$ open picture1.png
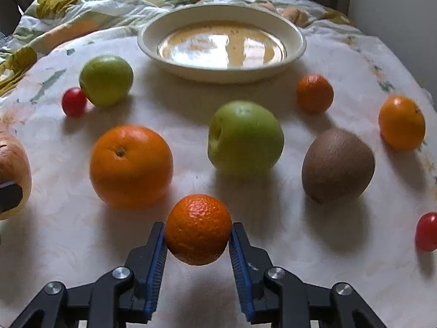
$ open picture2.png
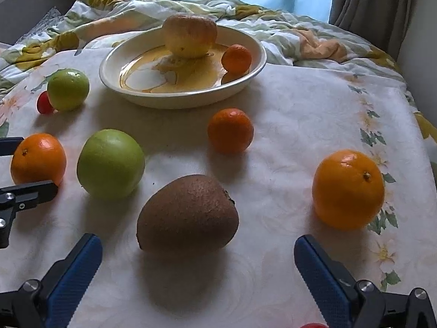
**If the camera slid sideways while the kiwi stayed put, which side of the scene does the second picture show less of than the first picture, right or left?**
left

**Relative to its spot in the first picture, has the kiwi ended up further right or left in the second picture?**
left

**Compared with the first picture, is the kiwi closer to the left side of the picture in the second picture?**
yes

